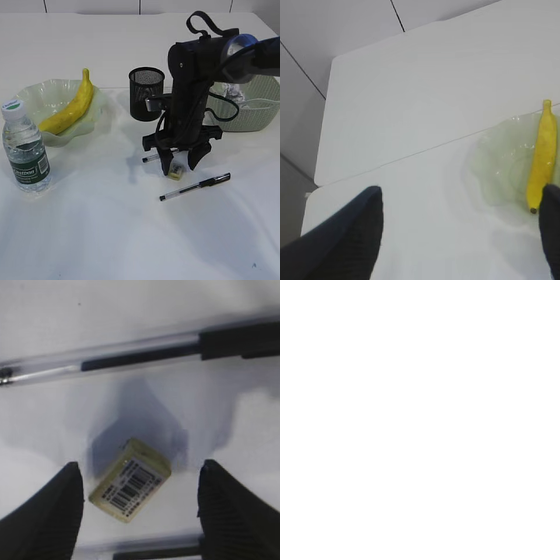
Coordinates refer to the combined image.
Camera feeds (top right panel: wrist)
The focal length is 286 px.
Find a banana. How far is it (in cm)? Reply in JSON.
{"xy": [542, 155], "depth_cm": 51.5}
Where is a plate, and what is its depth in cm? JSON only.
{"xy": [501, 170], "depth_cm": 55.3}
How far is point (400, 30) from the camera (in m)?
1.054
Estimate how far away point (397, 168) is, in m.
0.631
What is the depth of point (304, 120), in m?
1.213
